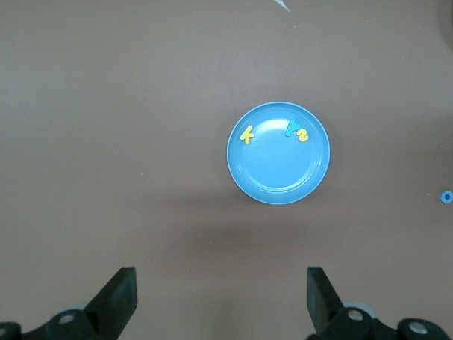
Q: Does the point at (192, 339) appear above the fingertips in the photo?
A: no
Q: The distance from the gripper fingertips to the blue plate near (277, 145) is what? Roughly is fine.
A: around 17 inches
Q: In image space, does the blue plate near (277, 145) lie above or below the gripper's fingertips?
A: above
